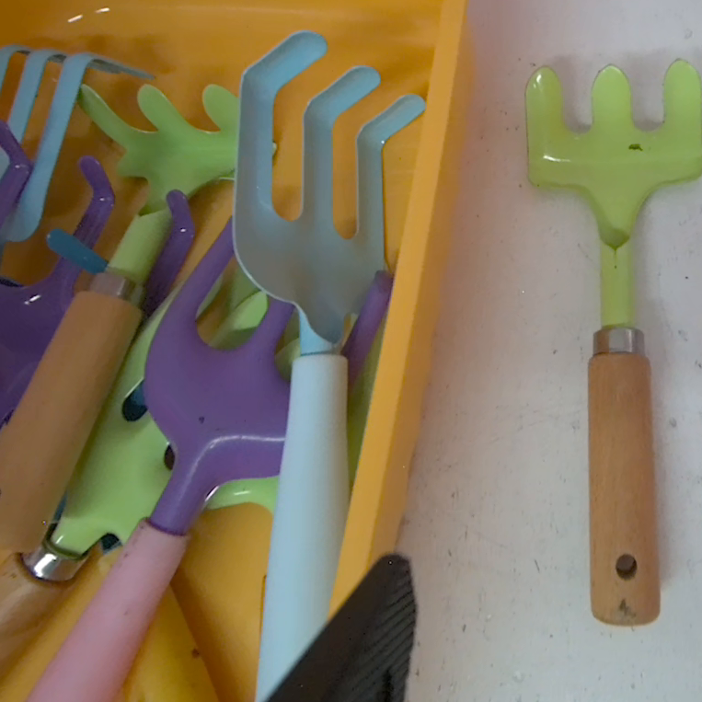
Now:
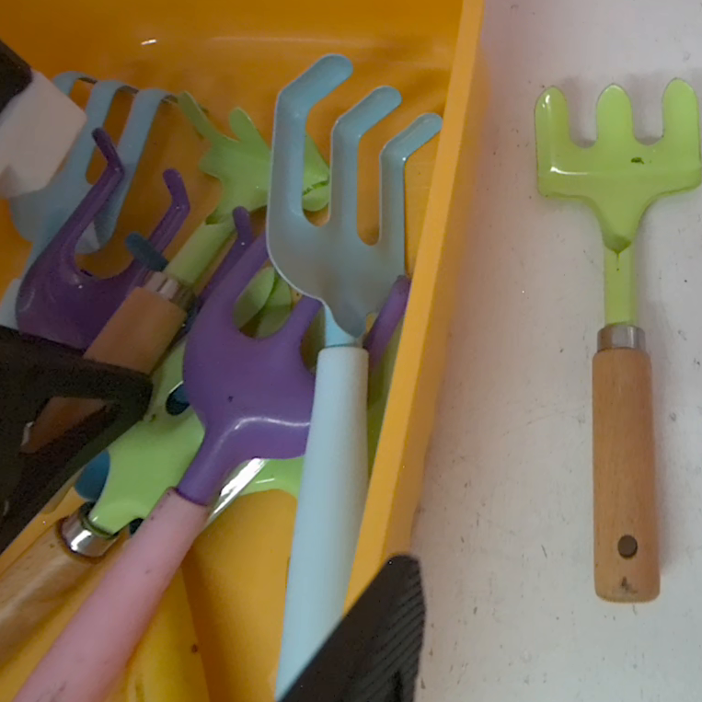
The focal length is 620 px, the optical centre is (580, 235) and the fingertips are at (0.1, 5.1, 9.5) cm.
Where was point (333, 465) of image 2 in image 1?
[311, 481]
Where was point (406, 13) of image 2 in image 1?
out of view
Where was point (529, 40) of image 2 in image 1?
[519, 15]
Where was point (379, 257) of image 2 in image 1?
[357, 252]
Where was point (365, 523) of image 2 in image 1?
[346, 541]
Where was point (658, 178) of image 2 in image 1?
[657, 166]
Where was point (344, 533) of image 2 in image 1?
[323, 552]
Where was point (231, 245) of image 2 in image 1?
[171, 232]
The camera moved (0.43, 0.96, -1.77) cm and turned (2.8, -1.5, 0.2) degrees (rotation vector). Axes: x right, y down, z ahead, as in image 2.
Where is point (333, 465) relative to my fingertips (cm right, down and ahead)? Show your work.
Same point in image 1: (311, 481)
Lens distortion: small
Corrected for the turn = (311, 481) rotated by (-2.8, 1.5, -0.2) degrees = (326, 515)
Shift in y = 515 - 465 = 50 px
Pixels from centre = 515 - 235 = 280 px
Depth = (focal length * move down - pixels from centre * move ahead) / shift = (620 * 0.96 - 280 * (-1.77)) / 50 = (595.2 - (-495.6)) / 50 = 1090.8 / 50 = 21.8 cm
Right of the camera: about -8.7 cm
Down from the camera: about 7.6 cm
Offset = (right, down, depth) - fingertips = (-8.7, 7.6, 21.8) - (0.1, 5.1, 9.5) = (-8.8, 2.5, 12.3) cm
Between the fingers? no
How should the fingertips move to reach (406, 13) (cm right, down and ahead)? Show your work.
Same point in image 1: out of view, so can't triangulate
Depth by eye: about 29.8 cm
Right of the camera: about -8.4 cm
Down from the camera: about -9.9 cm
Offset = (right, down, depth) - fingertips = (-8.4, -9.9, 29.8) - (0.1, 5.1, 9.5) = (-8.5, -15.0, 20.3) cm
Between the fingers? no
